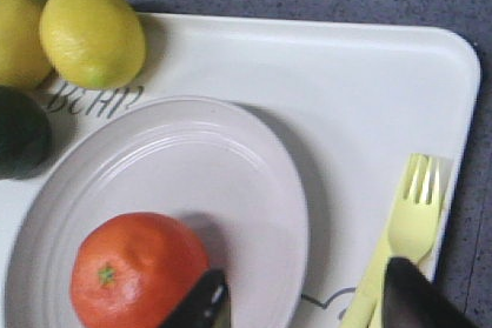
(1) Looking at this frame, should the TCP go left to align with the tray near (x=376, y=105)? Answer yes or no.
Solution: no
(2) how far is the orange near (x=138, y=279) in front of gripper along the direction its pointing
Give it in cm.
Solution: 13.5 centimetres.
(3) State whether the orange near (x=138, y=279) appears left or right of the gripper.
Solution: It's left for the orange near (x=138, y=279).
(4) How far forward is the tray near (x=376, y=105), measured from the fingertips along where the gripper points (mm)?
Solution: About 220 millimetres, forward only.
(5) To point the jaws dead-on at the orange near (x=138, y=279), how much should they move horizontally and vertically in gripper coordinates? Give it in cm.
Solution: Go 8.0 centimetres left and 8.2 centimetres down.
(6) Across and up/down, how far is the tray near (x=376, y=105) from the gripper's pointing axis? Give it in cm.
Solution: Go 3.8 centimetres right and 2.2 centimetres down.
